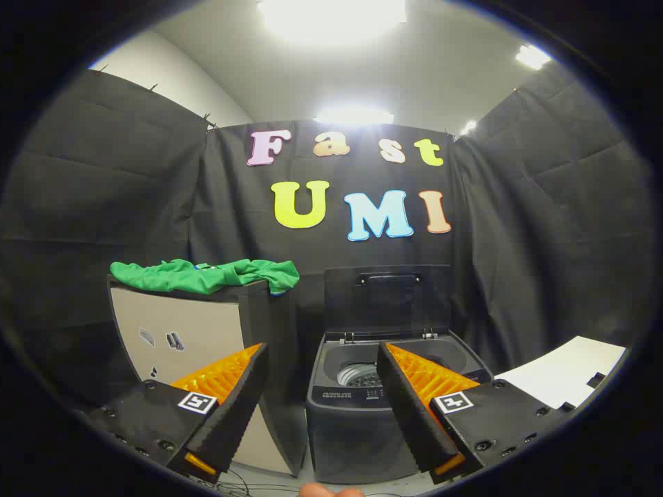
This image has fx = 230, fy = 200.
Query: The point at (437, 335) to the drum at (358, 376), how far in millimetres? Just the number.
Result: 249
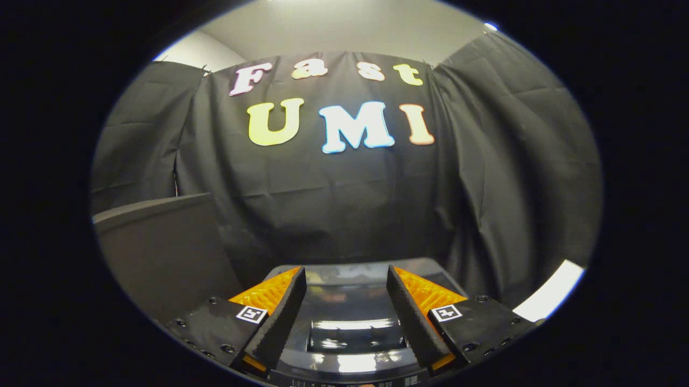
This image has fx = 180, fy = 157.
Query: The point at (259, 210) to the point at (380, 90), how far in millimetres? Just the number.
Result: 1044
